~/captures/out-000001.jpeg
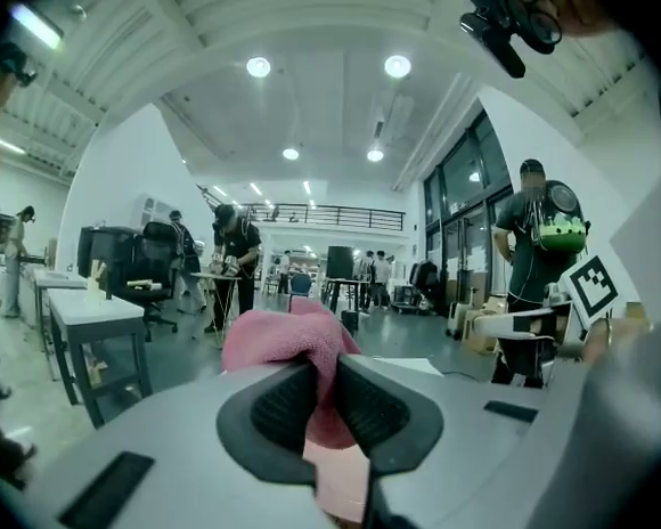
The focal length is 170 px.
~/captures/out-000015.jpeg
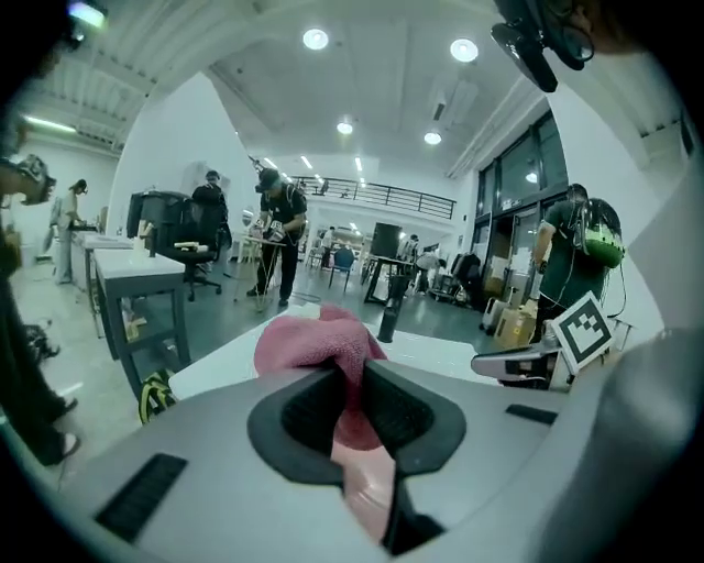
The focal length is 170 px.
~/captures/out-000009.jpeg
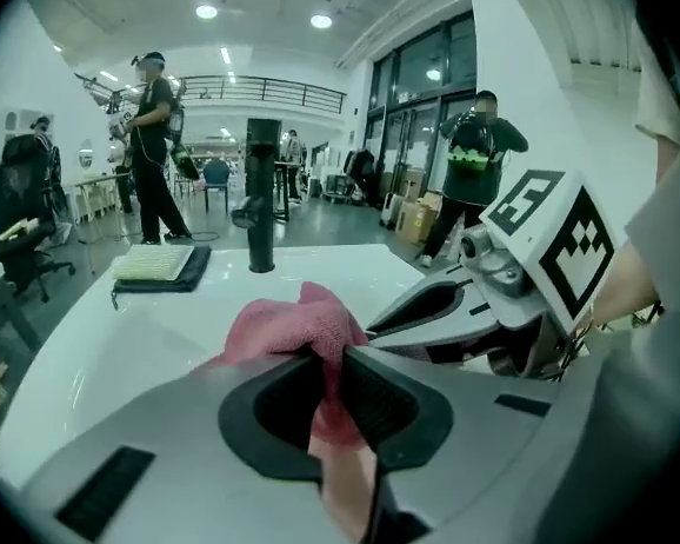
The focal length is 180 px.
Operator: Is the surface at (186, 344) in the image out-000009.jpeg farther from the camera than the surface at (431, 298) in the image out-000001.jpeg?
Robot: No
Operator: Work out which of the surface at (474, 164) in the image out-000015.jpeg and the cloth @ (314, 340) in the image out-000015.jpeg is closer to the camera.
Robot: The cloth @ (314, 340) in the image out-000015.jpeg
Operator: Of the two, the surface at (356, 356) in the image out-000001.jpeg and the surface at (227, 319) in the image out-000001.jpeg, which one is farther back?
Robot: The surface at (227, 319) in the image out-000001.jpeg
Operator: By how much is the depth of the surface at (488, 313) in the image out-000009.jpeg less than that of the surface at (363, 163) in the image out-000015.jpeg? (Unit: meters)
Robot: 4.9 meters
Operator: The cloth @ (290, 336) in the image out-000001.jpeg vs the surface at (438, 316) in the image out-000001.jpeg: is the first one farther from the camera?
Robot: No
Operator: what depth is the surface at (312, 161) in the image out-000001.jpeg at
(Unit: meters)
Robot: Approximately 5.2 meters
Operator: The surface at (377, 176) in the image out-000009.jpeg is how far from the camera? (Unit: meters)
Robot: Approximately 4.0 meters
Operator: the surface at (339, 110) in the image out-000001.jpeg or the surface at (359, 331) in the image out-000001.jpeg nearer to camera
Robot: The surface at (359, 331) in the image out-000001.jpeg
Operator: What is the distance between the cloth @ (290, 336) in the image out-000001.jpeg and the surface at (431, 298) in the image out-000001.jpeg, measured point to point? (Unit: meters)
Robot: Approximately 4.8 meters
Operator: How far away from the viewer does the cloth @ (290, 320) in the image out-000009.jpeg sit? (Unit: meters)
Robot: Approximately 0.1 meters
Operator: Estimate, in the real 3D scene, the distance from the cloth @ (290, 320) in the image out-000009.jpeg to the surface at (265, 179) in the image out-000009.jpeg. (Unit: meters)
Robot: Approximately 0.2 meters
